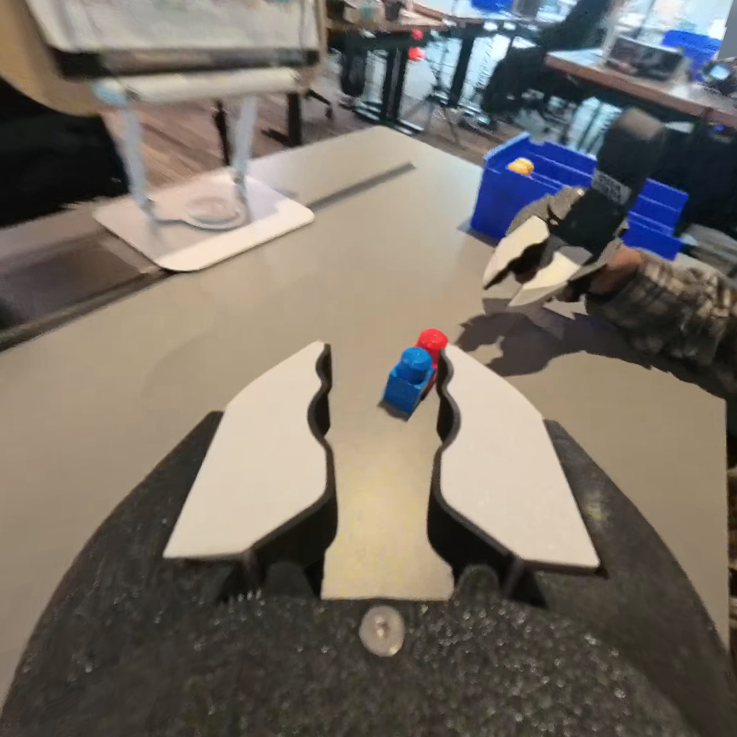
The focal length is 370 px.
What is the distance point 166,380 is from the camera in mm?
329

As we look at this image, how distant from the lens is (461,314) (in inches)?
17.66

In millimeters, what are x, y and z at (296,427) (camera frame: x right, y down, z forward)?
(-17, 14, 89)

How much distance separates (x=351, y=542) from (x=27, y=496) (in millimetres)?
216

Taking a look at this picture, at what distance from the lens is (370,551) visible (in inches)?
10.13

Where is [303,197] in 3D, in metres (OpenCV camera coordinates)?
(-0.099, -0.264, 0.585)

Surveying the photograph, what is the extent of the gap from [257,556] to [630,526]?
67mm

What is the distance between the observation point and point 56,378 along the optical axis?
1.034 ft

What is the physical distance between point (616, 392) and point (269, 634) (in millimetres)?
453

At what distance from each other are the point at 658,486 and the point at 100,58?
589 mm

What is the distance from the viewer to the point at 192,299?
0.399 m

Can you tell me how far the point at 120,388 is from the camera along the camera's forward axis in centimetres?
31.8

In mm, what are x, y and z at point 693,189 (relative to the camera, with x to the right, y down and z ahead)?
(1461, -804, 1610)

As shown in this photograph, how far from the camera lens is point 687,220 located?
175.3 centimetres

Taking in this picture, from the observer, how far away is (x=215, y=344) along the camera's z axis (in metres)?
0.362

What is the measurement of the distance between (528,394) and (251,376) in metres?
0.275

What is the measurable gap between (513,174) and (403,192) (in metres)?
0.202

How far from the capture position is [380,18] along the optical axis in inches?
85.60
